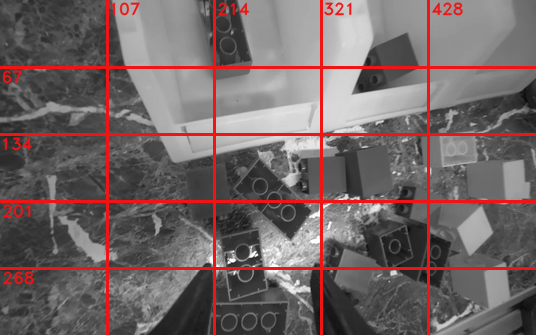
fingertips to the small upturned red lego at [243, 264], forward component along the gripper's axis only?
Approx. 42 millimetres.
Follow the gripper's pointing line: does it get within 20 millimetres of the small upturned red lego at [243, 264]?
No.
